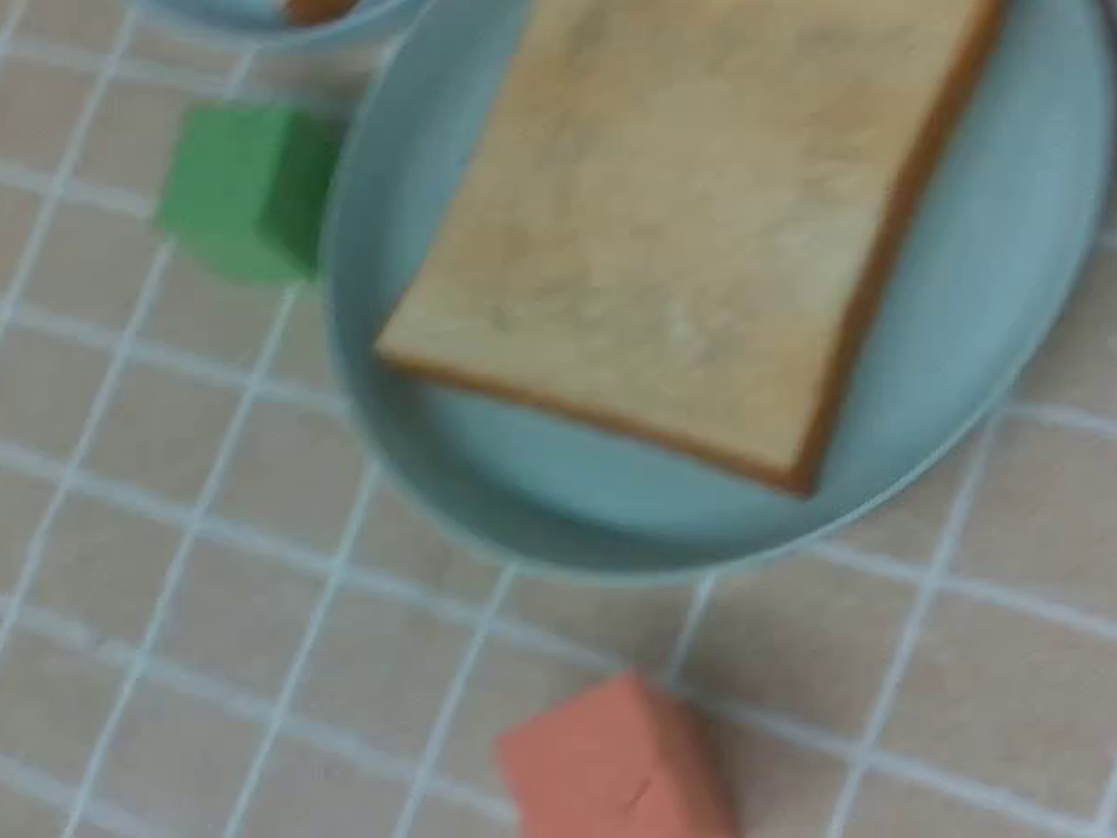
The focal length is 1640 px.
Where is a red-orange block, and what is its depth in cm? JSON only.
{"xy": [617, 786], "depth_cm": 33.6}
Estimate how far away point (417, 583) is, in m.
0.408
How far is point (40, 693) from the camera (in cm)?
45.2
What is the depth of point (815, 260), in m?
0.362
